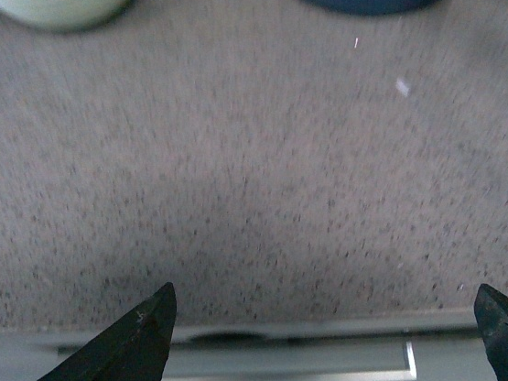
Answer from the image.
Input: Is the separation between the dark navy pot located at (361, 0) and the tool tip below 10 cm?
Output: No.
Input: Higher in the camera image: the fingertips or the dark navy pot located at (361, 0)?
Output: The dark navy pot located at (361, 0).
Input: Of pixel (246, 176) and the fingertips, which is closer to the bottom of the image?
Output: The fingertips.
